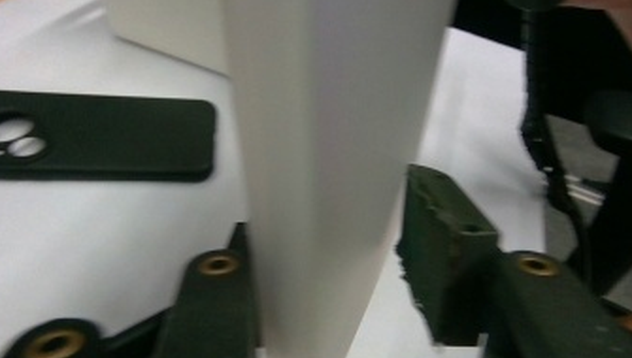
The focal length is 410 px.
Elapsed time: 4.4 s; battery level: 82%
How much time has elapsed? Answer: 4.4 s
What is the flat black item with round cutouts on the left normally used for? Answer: Protecting a phone
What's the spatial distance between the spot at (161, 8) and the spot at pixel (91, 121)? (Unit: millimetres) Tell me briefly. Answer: Best guess: 108 mm.
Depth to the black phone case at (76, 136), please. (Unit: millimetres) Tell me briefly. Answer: Approximately 268 mm.
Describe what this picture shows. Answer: A pale upright object stands between the dark jaws of a gripper over a white surface, with a black phone case lying to the left and dark equipment and a cable at the right.
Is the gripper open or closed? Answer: Open
